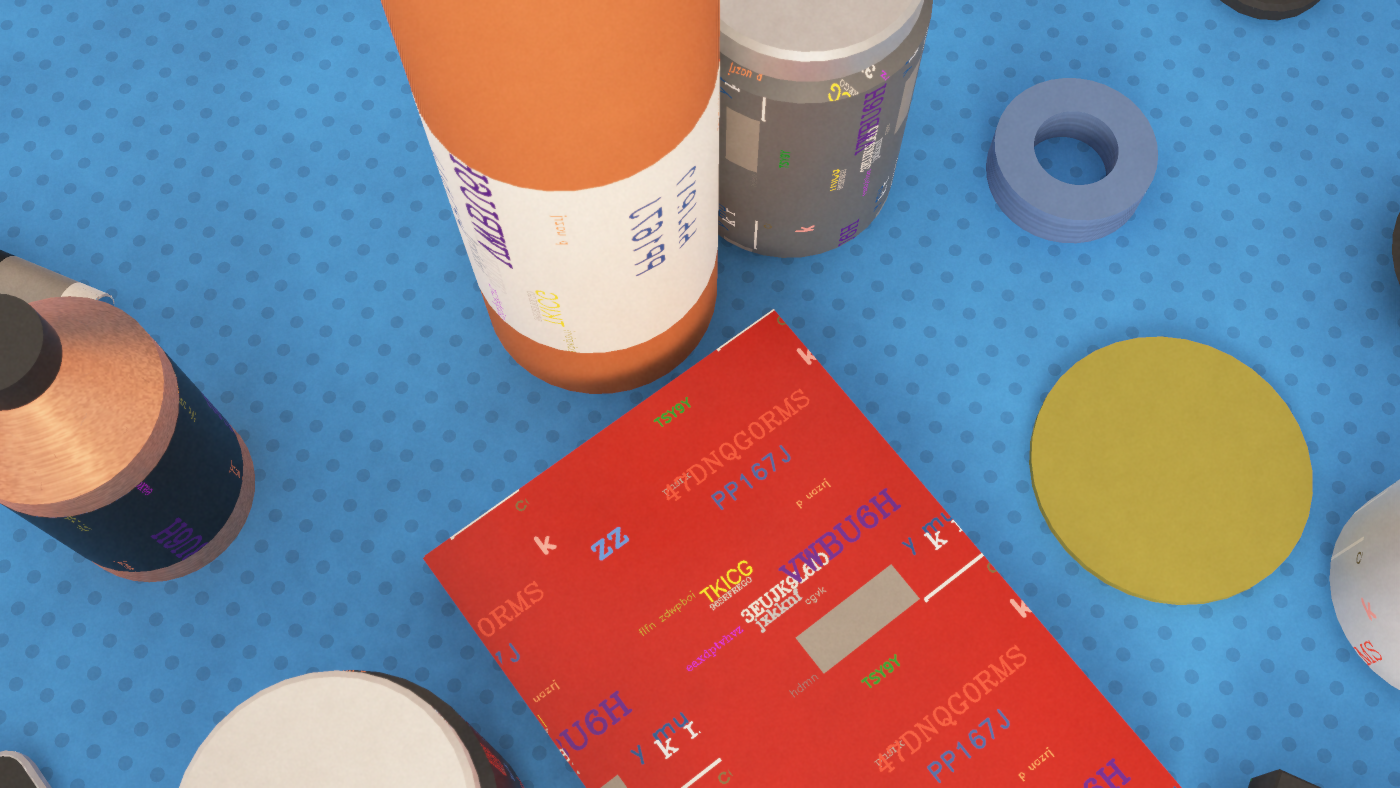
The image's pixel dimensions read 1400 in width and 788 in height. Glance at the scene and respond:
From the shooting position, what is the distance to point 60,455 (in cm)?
42.7

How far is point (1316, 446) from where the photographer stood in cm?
53.9

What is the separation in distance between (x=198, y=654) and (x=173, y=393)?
10.9cm

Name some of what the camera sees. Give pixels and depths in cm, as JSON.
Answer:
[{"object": "coaster", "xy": [1170, 470], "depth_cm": 53.2}]

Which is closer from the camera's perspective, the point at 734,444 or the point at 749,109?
the point at 749,109

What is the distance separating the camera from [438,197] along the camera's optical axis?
1.895ft

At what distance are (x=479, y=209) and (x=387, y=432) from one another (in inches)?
5.55

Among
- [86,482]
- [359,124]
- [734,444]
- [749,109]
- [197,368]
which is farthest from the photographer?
[359,124]

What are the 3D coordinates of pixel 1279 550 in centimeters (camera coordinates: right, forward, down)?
(20.4, 52.1, 5.5)

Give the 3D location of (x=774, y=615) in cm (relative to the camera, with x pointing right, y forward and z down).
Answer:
(2.5, 49.3, 7.4)

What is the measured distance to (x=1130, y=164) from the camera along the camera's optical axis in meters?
0.559

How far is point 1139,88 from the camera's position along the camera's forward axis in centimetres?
59.3

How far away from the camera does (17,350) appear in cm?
40.6

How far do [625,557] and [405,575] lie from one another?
83mm

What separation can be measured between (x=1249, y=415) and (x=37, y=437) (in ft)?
1.332

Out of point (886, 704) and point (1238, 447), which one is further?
point (1238, 447)

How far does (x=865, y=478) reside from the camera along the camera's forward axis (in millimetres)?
509

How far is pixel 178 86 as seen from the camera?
596 mm
